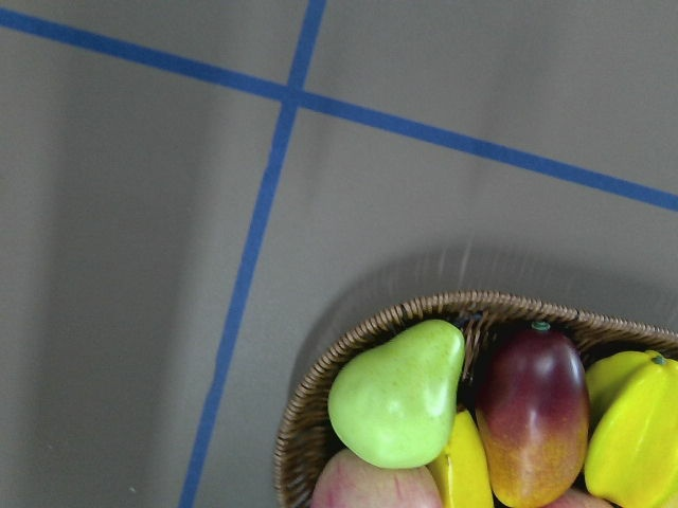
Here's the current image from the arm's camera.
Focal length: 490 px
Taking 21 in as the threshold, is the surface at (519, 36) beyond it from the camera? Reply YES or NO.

NO

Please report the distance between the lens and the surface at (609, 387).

11.5 in

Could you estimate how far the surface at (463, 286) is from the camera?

12.7 in

